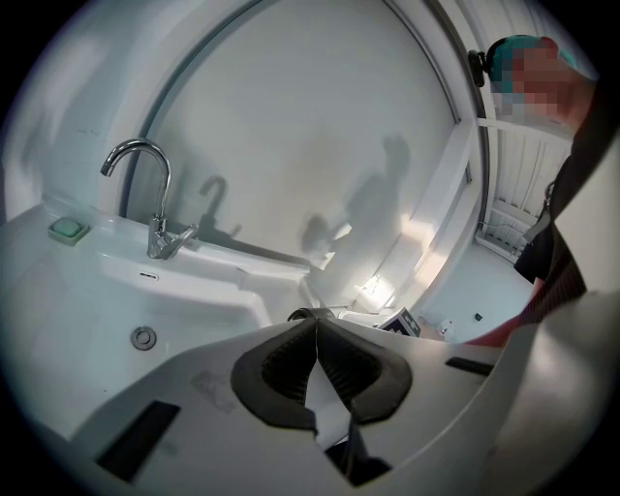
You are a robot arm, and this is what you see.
(1) what depth is the point at x=397, y=257 at
Tell me briefly.
Solution: 108.5cm or so.
(2) What's the depth to the point at x=269, y=149? Tell me briefly.
Solution: Around 43.7cm.
(3) Is the point at x=431, y=253 at a shallower depth than the point at x=423, y=237? True or false?
Solution: False
(4) the point at x=194, y=299 further from lens than the point at x=420, y=294
True or false?
Solution: False
(5) What distance is the point at x=199, y=223 from the camera at? Tell me briefly.
Solution: It's 43.8cm away.
